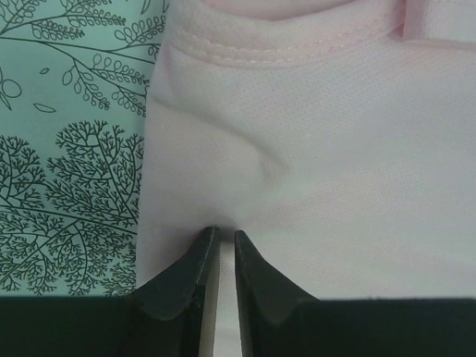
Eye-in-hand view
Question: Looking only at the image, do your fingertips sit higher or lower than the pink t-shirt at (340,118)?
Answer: Lower

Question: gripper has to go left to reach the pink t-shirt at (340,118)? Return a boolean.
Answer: False

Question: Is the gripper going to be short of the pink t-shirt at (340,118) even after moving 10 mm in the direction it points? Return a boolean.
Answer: True

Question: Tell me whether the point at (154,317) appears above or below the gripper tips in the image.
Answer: Below

